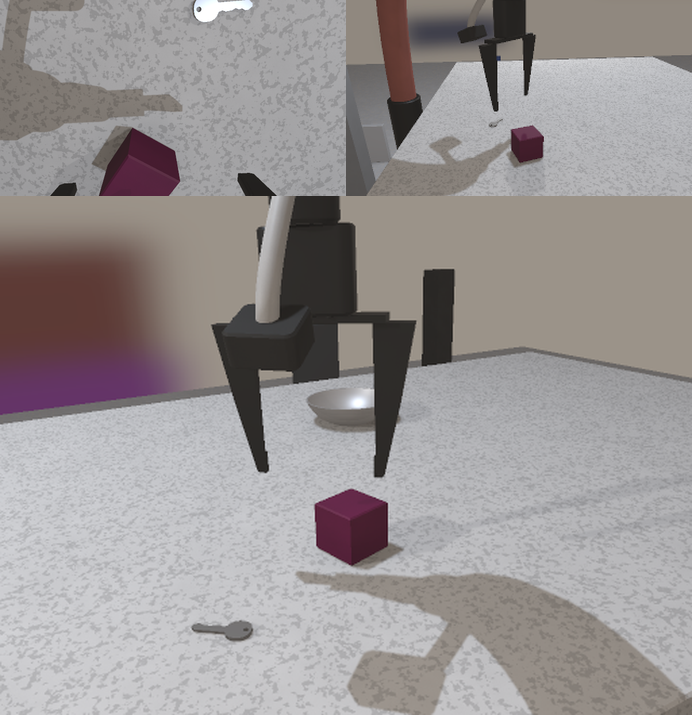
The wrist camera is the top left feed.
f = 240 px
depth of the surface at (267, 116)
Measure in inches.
The camera is 9.2 inches from the surface at (267, 116).

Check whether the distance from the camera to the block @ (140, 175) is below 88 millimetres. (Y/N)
N.

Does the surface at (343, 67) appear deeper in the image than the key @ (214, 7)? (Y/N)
Y.

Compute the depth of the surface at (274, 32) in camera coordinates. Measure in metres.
Approximately 0.208 metres.

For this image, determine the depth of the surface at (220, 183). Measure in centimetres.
It's roughly 25.4 centimetres from the lens.

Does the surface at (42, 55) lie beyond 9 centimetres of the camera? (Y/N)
Y.

